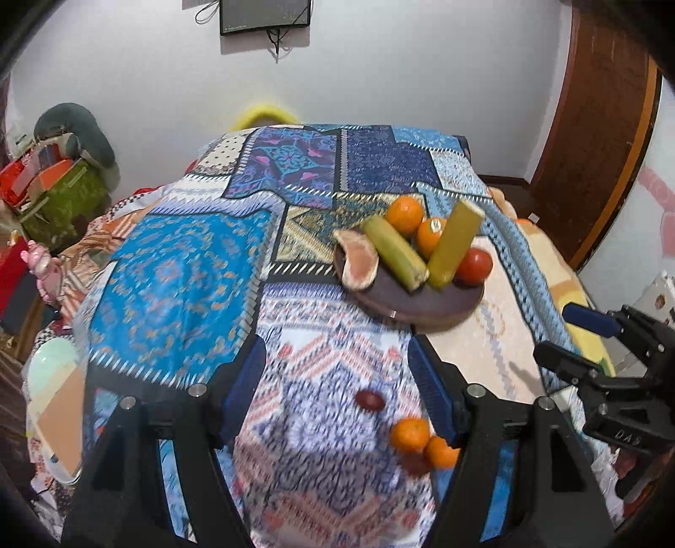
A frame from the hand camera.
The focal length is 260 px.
Depth estimate for the surface at [535, 173], please. [metres]
1.615 m
The surface at [428, 85] nearer to the lens than the surface at [447, 394]?
no
How far does the camera sit from the surface at [305, 430] in metres?
0.190 m
How far into the scene is the surface at [341, 226], counting from the camera in metres?
0.384 m
